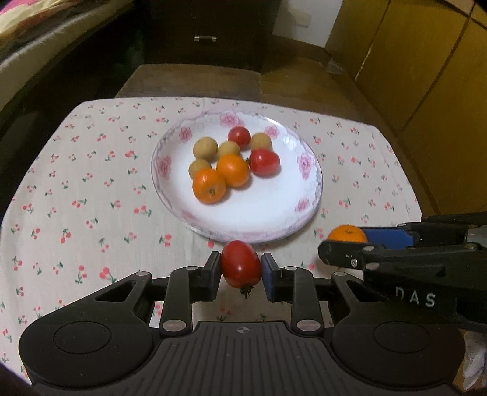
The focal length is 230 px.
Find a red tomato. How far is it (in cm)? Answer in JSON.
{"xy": [240, 263], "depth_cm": 14.7}
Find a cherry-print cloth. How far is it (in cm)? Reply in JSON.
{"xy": [75, 188], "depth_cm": 21.7}
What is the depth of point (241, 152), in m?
0.280
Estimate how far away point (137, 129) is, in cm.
28.6
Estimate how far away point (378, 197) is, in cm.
29.0
